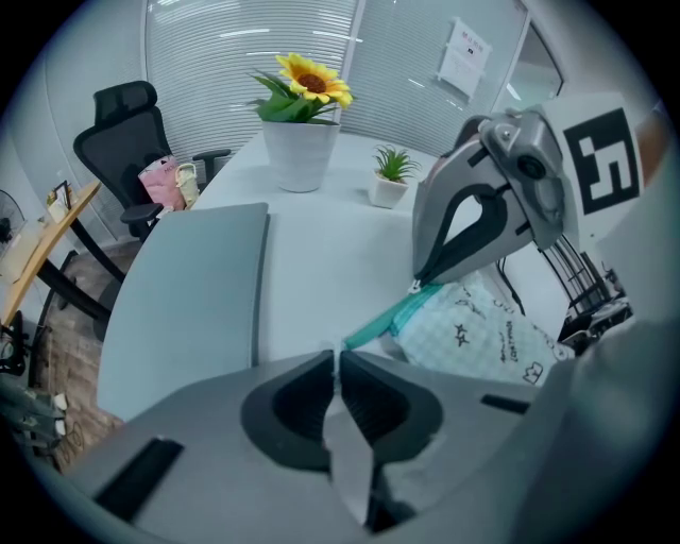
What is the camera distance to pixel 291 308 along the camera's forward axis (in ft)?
0.40

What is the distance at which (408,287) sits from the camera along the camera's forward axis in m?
0.15

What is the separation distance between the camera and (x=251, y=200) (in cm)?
19.7

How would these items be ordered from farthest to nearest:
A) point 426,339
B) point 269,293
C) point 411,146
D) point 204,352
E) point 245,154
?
1. point 411,146
2. point 245,154
3. point 269,293
4. point 426,339
5. point 204,352

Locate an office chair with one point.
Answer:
[121,138]

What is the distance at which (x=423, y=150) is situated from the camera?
91.5 centimetres

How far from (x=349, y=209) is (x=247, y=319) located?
7.21 inches

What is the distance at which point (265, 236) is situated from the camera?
0.526ft

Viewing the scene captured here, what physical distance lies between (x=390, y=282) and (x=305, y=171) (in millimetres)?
179

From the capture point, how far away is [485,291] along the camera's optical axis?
0.14 metres

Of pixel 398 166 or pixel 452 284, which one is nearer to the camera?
pixel 452 284

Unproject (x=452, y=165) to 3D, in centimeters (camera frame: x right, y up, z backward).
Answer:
(7.4, 7.0, -8.0)

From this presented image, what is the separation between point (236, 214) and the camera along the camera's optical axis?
0.15 m

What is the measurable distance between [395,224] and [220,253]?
0.21m

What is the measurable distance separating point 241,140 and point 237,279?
105.7 cm

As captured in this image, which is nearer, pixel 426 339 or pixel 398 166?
pixel 426 339

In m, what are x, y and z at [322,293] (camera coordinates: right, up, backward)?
(-0.013, -0.018, -0.134)

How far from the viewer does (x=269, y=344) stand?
0.338 ft
